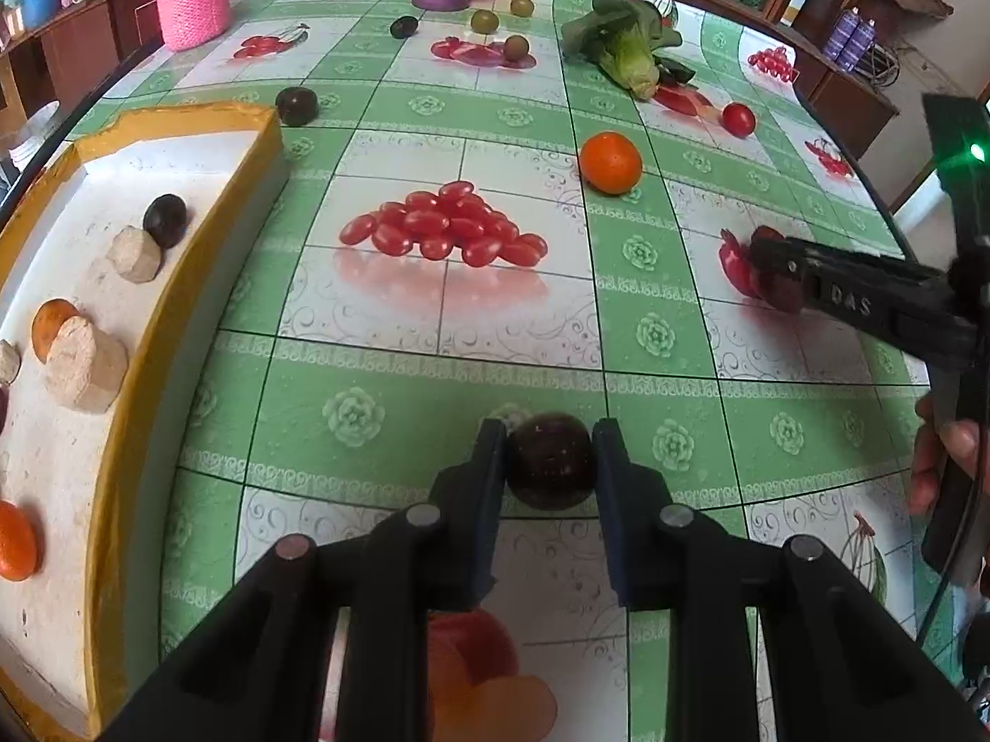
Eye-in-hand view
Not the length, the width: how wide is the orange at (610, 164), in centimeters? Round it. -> Just about 4 centimeters.
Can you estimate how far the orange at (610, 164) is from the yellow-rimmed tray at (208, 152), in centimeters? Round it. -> Best guess: 22 centimeters.
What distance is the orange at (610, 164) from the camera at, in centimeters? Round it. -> It's 22 centimeters away.
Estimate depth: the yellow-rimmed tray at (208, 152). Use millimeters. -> That's 168 millimeters.
